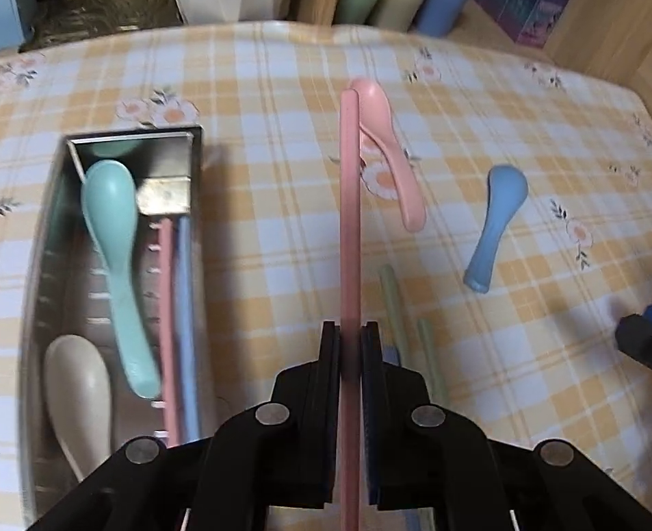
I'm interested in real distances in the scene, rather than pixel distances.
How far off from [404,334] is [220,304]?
0.108 meters

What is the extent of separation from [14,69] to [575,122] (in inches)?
24.73

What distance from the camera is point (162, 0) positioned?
1.447 ft

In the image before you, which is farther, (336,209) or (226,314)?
(336,209)

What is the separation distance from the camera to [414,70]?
392 millimetres

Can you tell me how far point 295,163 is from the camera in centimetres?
29.9

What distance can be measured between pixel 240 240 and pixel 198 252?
0.185ft

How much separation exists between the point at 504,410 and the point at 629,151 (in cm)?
41.0

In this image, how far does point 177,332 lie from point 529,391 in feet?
0.702

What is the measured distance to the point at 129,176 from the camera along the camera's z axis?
24.2cm

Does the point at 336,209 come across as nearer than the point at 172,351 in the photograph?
No

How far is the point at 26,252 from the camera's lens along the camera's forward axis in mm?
223

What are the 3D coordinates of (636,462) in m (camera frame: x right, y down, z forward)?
(0.218, 0.149, 0.217)

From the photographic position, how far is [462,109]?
37.8cm

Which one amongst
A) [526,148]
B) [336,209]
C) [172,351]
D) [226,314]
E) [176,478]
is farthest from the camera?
[526,148]

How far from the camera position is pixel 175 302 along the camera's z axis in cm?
22.8

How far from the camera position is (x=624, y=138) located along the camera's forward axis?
17.17 inches

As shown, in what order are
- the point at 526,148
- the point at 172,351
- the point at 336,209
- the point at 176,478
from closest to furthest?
1. the point at 176,478
2. the point at 172,351
3. the point at 336,209
4. the point at 526,148

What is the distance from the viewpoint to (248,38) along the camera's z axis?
36.0cm

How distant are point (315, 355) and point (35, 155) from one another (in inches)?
10.07

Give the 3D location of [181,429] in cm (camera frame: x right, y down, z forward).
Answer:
(-7.3, 8.4, 19.4)

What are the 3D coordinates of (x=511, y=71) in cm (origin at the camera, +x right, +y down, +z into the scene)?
(23.0, -23.7, 44.7)
